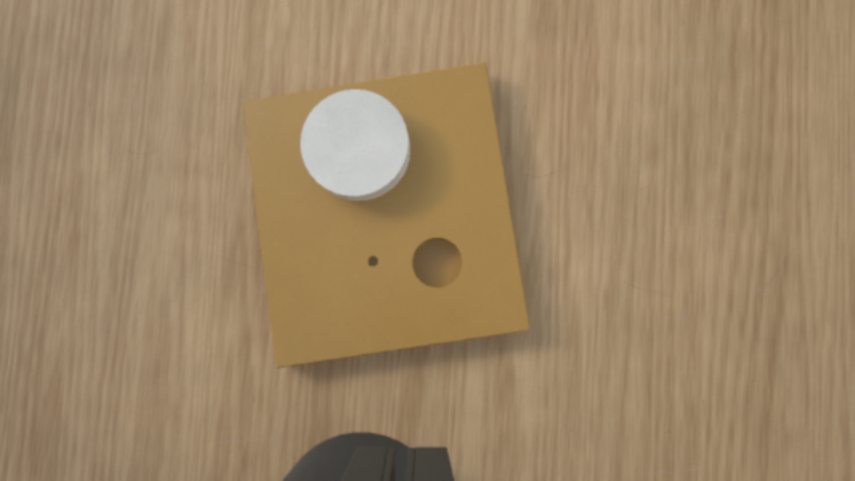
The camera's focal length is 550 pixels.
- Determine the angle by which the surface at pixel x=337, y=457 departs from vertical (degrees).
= 0
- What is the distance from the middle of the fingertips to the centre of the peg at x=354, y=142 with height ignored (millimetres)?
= 116
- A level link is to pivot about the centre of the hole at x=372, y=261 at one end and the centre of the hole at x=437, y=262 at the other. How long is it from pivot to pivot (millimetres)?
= 29
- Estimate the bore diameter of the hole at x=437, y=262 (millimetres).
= 23
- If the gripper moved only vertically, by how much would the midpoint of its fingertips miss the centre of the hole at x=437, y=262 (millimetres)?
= 61
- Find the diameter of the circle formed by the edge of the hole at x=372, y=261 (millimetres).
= 5
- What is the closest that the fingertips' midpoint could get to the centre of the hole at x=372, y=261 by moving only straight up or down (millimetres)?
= 64
